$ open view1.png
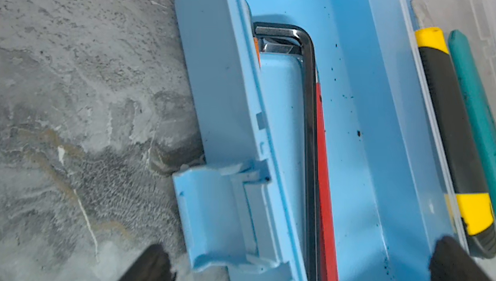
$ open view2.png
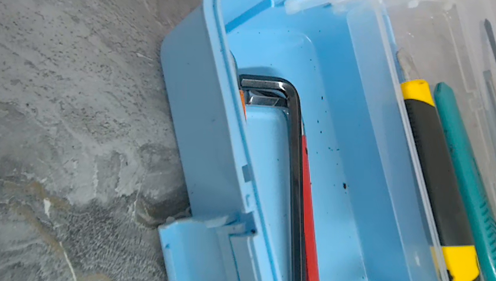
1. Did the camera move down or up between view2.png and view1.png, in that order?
Down.
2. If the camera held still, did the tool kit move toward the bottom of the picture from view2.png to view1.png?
No.
